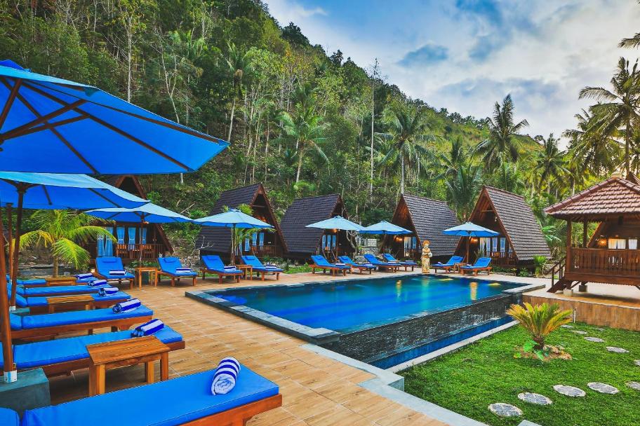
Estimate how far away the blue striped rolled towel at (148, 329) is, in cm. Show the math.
Endpoints: (132, 335), (163, 322)
True span ≈ 37.9 cm
Span in the image = √((163 − 132)² + (335 − 322)²) = 34 px
Focal length ≈ 350 px
Depth = focal length × true span ÷ span in the image = 350 × 37.9 ÷ 34 = 390.1 cm
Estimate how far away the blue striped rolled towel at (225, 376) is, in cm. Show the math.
Endpoints: (231, 356), (220, 394)
True span ≈ 29.1 cm
Span in the image = √((231 − 220)² + (394 − 356)²) = 40 px
Depth = focal length × true span ÷ span in the image = 350 × 29.1 ÷ 40 = 254.6 cm
